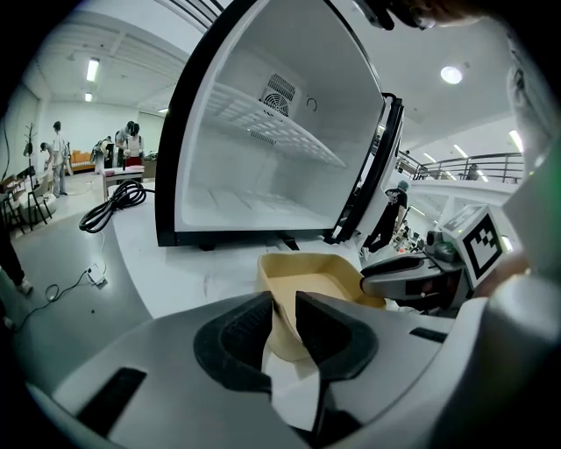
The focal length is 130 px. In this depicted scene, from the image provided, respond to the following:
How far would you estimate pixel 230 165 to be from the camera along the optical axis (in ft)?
1.02

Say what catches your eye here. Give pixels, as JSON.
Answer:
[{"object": "railing", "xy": [491, 162]}, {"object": "thick black cable", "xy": [112, 204]}, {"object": "thinner cord", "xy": [55, 287]}, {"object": "round ceiling light", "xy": [451, 74]}, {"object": "pale floor", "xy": [44, 246]}]

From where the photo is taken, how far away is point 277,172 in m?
0.41

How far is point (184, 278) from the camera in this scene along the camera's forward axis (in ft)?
0.45

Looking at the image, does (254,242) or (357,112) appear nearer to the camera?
(254,242)

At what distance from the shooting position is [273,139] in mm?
317

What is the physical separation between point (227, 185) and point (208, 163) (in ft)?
0.25

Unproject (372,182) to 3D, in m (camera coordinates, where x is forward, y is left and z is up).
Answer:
(0.308, -0.244, 0.118)

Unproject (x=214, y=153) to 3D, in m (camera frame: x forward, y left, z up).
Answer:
(0.272, 0.162, 0.176)

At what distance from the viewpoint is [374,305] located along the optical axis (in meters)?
0.15

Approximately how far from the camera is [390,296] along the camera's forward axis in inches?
4.96

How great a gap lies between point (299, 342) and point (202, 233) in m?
0.16

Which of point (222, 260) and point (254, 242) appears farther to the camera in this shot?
point (254, 242)

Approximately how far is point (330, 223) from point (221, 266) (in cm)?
31.3

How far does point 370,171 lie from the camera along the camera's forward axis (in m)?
0.30

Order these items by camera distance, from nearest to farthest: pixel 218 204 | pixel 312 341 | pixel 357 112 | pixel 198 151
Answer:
pixel 312 341 < pixel 218 204 < pixel 198 151 < pixel 357 112

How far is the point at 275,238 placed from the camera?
245 millimetres

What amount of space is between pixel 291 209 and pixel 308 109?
34.1cm
